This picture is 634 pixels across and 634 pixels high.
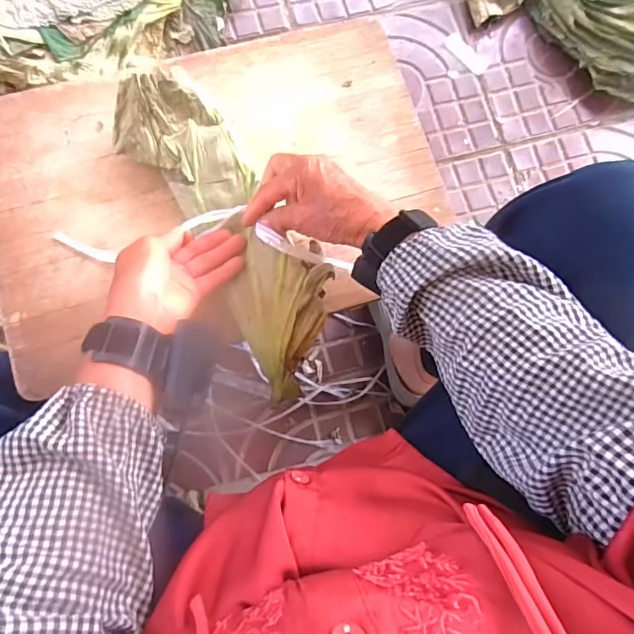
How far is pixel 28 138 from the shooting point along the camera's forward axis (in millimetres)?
491

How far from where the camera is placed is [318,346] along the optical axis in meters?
0.785

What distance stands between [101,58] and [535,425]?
80.2 cm

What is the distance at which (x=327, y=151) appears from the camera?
539mm

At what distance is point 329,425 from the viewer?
76.9 centimetres

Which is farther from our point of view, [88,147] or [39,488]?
[88,147]

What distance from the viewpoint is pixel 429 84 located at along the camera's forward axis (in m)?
0.868

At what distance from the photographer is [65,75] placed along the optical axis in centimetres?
71.4

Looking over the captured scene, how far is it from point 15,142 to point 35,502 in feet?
1.325

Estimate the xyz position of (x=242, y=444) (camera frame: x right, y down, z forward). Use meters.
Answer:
(-0.121, 0.198, 0.743)

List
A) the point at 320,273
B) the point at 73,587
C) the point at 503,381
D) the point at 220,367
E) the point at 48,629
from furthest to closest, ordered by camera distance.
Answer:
the point at 220,367
the point at 320,273
the point at 503,381
the point at 73,587
the point at 48,629

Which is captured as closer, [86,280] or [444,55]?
[86,280]

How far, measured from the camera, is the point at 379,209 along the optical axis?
0.386 metres

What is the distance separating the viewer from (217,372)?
74.0 cm

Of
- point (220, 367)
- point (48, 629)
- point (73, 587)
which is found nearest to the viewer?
point (48, 629)

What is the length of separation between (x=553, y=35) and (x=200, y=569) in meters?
1.023

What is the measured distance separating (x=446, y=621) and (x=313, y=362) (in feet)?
1.926

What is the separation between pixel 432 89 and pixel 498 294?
2.190 ft

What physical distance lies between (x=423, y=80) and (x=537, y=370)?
2.379 ft

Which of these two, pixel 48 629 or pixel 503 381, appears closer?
pixel 48 629

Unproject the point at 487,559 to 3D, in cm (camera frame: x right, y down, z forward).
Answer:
(7.6, 11.0, 22.5)

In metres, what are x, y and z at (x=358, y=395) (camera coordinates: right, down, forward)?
(0.063, 0.126, 0.779)

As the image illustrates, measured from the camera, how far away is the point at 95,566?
26.9 cm
